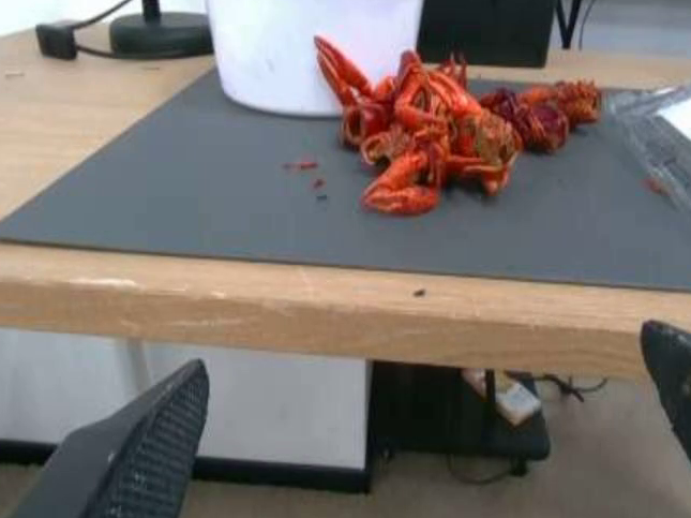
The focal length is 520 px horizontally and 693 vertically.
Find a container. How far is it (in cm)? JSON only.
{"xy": [269, 5], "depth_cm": 41.4}
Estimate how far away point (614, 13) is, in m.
2.66
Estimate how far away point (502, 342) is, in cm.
23.9
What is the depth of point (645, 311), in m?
0.24
